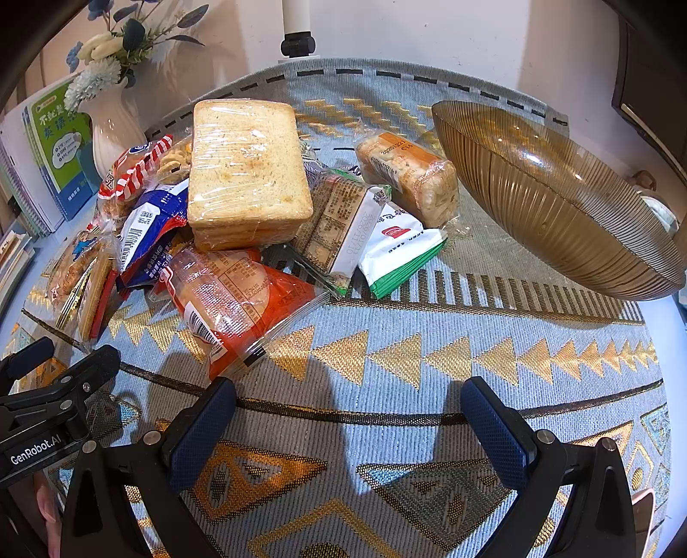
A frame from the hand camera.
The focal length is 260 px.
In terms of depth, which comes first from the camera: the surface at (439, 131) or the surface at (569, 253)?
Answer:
The surface at (569, 253) is closer to the camera.
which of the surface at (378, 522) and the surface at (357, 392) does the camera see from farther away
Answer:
It would be the surface at (357, 392).
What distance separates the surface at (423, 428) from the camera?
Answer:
It's roughly 102 mm from the lens.
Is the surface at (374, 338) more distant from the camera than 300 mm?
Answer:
No.
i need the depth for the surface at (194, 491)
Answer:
About 82 mm.
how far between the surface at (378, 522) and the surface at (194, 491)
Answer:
The distance is about 80 mm.
